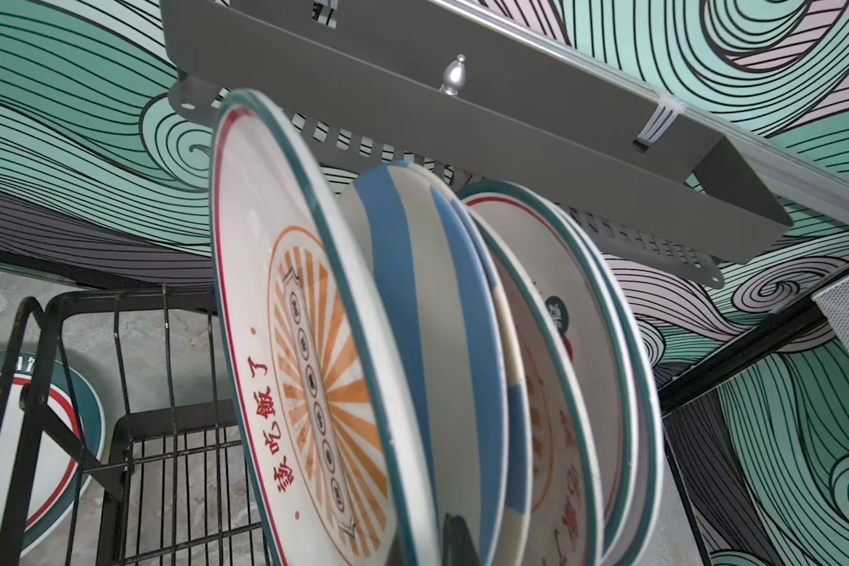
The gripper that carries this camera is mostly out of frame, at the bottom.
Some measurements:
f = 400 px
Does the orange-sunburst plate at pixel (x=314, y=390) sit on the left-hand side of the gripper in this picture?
yes
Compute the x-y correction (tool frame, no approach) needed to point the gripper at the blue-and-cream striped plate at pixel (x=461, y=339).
right: 1.0 centimetres / up: 2.8 centimetres
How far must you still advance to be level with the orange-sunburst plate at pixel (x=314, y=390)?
6.4 centimetres
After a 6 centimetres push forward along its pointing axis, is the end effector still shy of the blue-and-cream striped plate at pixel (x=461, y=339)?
no
